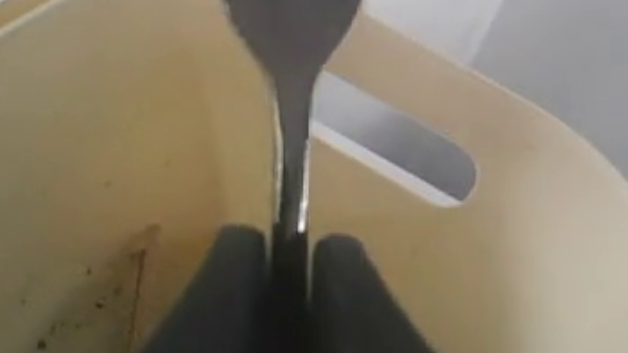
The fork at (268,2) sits 3.9cm from the gripper's fingertips.
